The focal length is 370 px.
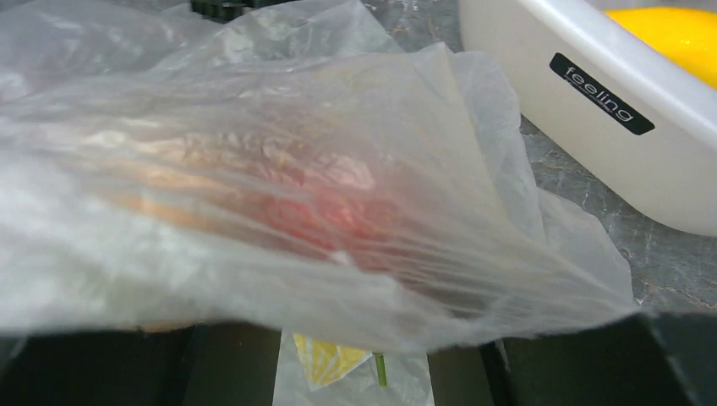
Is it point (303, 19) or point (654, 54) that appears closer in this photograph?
point (654, 54)

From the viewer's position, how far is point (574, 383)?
40 millimetres

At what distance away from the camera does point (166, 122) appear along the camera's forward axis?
19.1 cm

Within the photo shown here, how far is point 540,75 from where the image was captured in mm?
169

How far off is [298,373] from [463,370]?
4.95 inches

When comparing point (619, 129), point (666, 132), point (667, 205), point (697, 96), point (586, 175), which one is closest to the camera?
point (697, 96)

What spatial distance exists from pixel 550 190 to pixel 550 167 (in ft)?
0.05

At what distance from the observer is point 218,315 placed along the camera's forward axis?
0.240ft

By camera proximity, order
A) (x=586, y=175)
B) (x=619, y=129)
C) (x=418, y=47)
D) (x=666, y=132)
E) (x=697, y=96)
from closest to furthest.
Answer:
1. (x=697, y=96)
2. (x=666, y=132)
3. (x=619, y=129)
4. (x=586, y=175)
5. (x=418, y=47)

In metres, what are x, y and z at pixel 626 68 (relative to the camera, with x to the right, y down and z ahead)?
(0.078, -0.039, 0.104)

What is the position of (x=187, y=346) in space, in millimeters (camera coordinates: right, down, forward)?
(-23, 19, 49)

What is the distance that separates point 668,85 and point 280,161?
0.15 m

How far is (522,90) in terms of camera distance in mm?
201

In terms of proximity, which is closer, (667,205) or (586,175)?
(667,205)

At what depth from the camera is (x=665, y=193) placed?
0.17 m

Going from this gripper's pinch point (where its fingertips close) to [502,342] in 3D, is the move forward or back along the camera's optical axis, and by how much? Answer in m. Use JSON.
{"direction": "back", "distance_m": 0.098}

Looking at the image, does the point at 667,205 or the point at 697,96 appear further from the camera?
the point at 667,205

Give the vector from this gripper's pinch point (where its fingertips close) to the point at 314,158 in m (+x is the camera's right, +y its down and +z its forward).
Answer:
(-0.019, -0.039, 0.027)

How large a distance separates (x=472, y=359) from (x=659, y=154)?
137mm

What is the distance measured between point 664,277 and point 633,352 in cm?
24.4

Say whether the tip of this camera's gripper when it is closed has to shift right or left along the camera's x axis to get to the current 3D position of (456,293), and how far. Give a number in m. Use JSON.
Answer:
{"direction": "right", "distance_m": 0.026}

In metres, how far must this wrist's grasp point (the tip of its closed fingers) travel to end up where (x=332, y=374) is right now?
0.07

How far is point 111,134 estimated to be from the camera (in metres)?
0.19

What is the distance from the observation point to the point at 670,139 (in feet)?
0.43

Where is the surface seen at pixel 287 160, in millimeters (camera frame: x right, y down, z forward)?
(-34, -22, 178)

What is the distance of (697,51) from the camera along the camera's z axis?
0.623 feet
